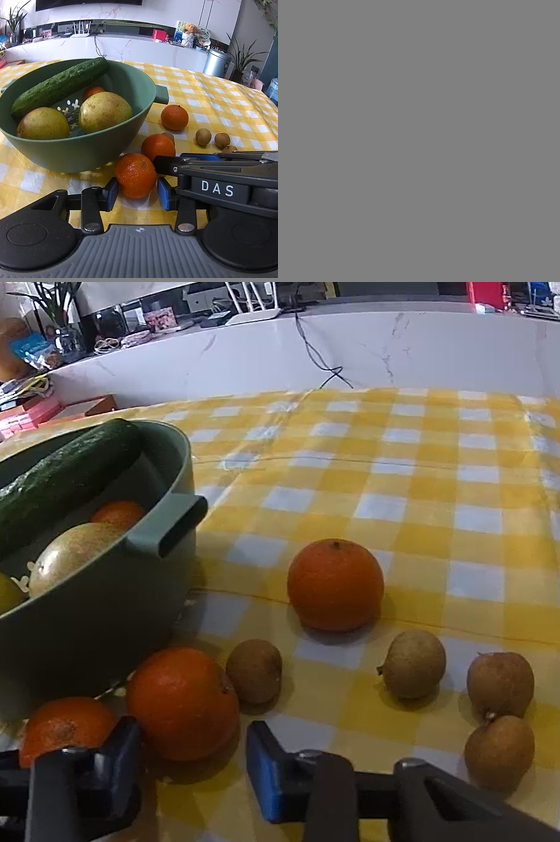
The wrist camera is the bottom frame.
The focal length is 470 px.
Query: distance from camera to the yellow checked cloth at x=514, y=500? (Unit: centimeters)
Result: 27.9 cm
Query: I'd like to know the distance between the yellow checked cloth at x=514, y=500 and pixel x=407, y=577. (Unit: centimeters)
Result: 10.8 cm
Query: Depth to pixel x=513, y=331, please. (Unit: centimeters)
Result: 128.4 cm
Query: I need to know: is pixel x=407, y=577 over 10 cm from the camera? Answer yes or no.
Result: yes
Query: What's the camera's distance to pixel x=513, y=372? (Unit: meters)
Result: 1.366 m
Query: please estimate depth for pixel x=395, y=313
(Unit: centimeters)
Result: 138.8 cm
